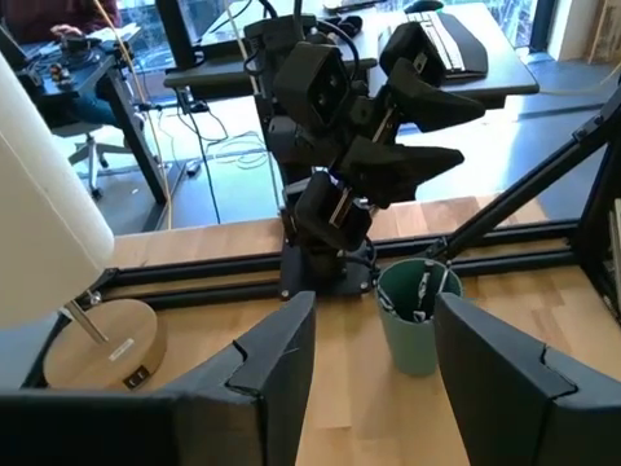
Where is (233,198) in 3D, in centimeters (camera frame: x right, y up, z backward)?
(-39.7, 17.8, -221.3)

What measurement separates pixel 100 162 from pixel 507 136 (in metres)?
2.41

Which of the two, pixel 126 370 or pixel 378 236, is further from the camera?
pixel 378 236

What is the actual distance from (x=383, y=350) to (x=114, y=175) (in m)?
2.48

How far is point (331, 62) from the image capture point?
0.30 m

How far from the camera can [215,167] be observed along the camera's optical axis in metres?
2.48

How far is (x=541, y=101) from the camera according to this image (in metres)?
2.54

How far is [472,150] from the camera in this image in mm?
2250

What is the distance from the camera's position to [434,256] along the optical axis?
21.11 inches

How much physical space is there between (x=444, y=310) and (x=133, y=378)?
1.662 feet

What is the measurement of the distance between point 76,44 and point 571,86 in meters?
2.84

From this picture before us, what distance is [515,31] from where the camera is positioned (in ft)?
10.05

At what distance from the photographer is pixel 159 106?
2159mm

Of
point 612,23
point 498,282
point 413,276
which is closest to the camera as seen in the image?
point 413,276

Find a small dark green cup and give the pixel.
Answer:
(415, 311)

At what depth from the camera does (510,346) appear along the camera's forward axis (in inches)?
2.83

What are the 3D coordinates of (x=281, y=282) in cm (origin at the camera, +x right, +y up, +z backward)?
(-3.9, -6.9, -58.1)

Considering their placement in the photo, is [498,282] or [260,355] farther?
[498,282]
